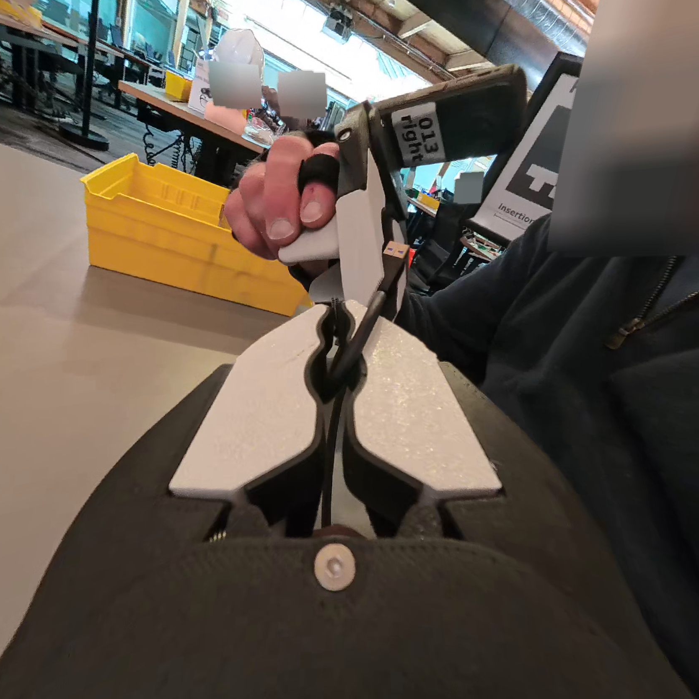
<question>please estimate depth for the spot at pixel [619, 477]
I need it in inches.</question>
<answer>10.2 in.</answer>
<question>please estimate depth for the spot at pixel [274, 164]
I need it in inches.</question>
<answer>7.1 in.</answer>
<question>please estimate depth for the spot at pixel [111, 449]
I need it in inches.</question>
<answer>9.6 in.</answer>
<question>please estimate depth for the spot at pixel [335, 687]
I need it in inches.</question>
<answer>1.6 in.</answer>
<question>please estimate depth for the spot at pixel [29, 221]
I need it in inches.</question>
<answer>16.3 in.</answer>
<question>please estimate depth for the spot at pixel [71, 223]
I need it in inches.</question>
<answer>17.9 in.</answer>
